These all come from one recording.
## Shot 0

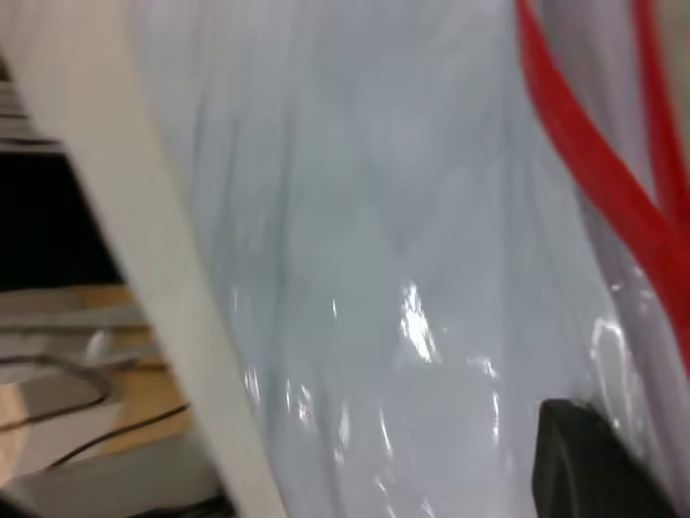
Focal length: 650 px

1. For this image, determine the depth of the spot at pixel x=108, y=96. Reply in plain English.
About 368 millimeters from the camera.
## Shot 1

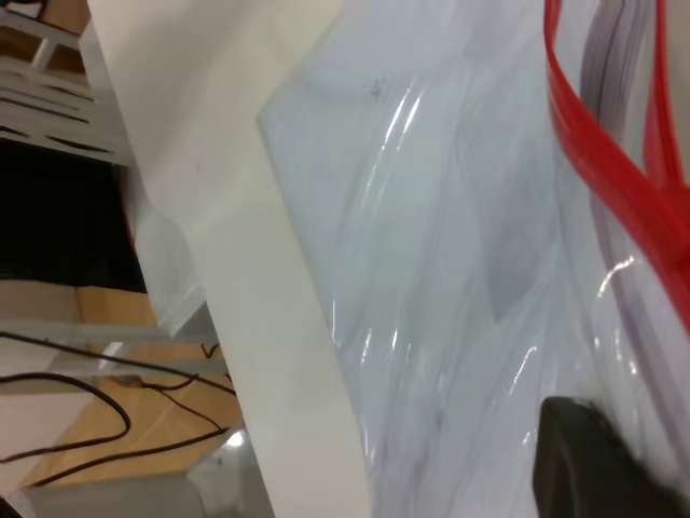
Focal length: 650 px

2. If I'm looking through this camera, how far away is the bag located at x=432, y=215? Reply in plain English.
It's about 300 millimeters away.
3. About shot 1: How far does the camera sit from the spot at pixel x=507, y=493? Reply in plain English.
It's roughly 259 millimeters from the lens.
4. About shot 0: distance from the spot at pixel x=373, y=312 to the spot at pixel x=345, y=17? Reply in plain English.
I'd say 102 millimeters.
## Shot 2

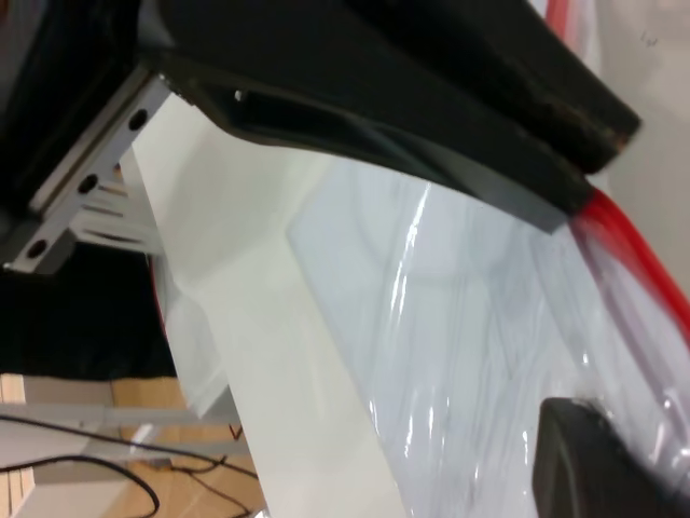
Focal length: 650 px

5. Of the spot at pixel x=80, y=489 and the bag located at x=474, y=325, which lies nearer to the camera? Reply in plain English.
Should be the bag located at x=474, y=325.
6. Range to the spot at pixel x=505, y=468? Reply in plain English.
274 millimeters from the camera.
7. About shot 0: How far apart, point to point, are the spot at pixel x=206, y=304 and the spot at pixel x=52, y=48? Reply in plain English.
They're about 223 millimeters apart.
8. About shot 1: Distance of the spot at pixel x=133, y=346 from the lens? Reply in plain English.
1041 millimeters, roughly.
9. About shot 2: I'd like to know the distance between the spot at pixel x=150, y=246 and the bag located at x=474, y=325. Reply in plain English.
I get 986 millimeters.
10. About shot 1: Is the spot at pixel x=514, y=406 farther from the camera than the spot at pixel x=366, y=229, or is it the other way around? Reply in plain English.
The spot at pixel x=366, y=229, by depth.
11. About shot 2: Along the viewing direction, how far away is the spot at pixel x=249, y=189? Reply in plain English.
I'd say 452 millimeters.
